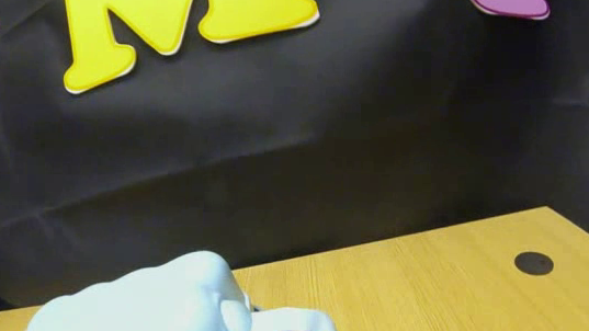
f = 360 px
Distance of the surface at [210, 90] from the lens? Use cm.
approx. 41.6cm
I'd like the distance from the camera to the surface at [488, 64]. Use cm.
approx. 42.4cm
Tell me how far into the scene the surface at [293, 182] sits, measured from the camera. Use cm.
approx. 45.5cm
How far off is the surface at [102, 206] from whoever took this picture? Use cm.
approx. 44.2cm
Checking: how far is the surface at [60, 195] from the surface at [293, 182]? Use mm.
approx. 343mm
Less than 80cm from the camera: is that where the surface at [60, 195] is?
yes
